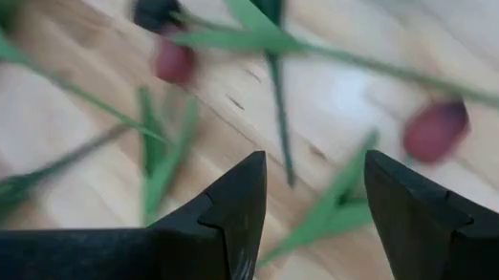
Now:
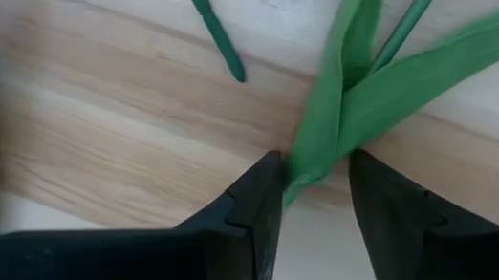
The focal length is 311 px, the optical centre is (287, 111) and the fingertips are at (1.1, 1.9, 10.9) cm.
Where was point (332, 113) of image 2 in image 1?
[324, 217]
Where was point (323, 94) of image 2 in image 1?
[320, 205]
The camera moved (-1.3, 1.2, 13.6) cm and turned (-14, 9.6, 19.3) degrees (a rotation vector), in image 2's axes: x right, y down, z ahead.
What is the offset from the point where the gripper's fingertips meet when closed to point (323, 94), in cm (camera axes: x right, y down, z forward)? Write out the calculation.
Match in image 1: (320, 205)
Lens distortion: small
With the camera's turn undone = (320, 205) rotated by (14, -9.6, -19.3) degrees = (284, 120)
Disparity in x = 284 - 323 = -39 px
Pixels from centre = 284 - 287 = -3 px
Depth = (focal length × move right - pixels from centre × move ahead) / disparity = (311 × (-1.3) - (-3) × 13.6) / (-39) = (-404.3 - (-40.8)) / (-39) = -363.5 / (-39) = 9.3 cm
Right of the camera = (x - centre x) × depth / focal length = (323 - 287) × 9.3 / 311 = 1.1 cm
Down from the camera = (y - centre y) × depth / focal length = (94 - 111) × 9.3 / 311 = -0.5 cm
From the fingertips = (right, down, depth) - fingertips = (1.1, -0.5, 9.3) - (1.1, 1.9, 10.9) = (0.0, -2.4, -1.6) cm
Would the fingertips close on that exact spot? no
